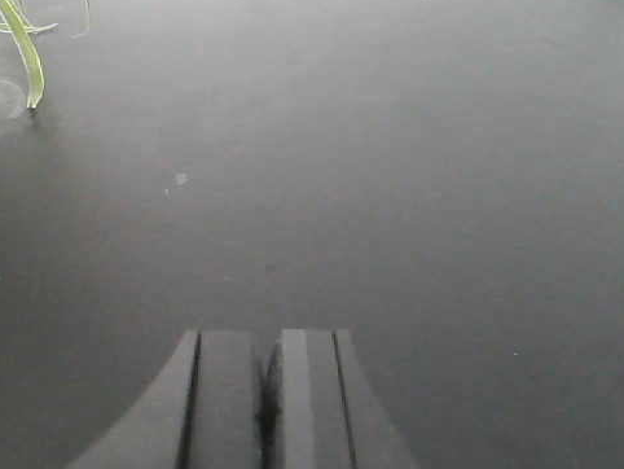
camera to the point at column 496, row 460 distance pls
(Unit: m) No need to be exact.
0.25 meters.
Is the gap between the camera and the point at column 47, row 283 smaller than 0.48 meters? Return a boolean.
True
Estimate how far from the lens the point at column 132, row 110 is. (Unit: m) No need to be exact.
0.51 meters.
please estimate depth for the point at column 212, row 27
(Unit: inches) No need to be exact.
26 inches.
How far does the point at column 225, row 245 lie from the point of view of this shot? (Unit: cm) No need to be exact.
36 centimeters.
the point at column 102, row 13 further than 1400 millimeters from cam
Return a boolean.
False
